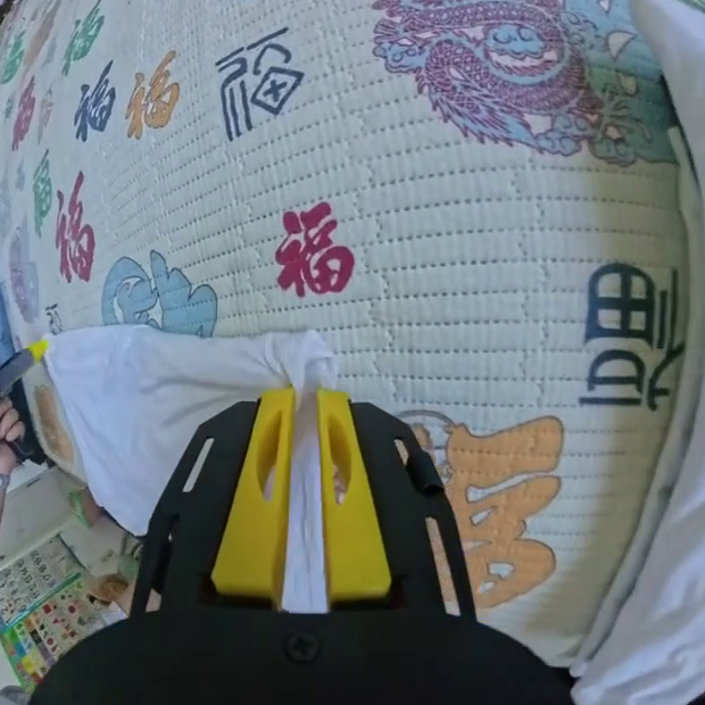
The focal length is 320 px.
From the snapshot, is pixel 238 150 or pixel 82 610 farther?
pixel 82 610

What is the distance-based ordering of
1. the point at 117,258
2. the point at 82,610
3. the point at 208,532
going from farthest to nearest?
the point at 82,610
the point at 117,258
the point at 208,532

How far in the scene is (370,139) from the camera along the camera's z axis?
12.7 cm

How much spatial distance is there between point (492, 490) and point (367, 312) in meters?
0.11

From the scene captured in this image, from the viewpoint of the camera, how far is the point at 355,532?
0.213ft

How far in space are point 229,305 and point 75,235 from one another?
0.21 meters

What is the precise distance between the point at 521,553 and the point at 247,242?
23.4 cm

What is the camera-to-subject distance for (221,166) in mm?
155

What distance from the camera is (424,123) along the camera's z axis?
11.8 cm

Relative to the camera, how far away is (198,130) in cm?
15.3

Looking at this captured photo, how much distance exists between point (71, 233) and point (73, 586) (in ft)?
5.95

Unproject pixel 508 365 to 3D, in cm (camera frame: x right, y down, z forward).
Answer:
(6.9, 0.4, 13.3)

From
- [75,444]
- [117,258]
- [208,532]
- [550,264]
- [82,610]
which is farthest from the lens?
[82,610]

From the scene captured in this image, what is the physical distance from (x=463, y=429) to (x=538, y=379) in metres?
0.04

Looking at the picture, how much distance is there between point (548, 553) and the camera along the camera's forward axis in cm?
14.4

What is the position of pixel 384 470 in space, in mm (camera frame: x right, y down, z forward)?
(9, 32, 83)

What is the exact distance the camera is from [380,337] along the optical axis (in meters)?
0.15

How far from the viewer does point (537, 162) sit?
10.7 centimetres

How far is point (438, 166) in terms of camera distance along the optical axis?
0.398 ft

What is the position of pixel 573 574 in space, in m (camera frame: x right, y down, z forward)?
(0.142, 0.127, 0.140)

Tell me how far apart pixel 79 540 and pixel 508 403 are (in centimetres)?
219.4

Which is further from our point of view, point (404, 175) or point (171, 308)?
point (171, 308)

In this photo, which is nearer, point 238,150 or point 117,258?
point 238,150
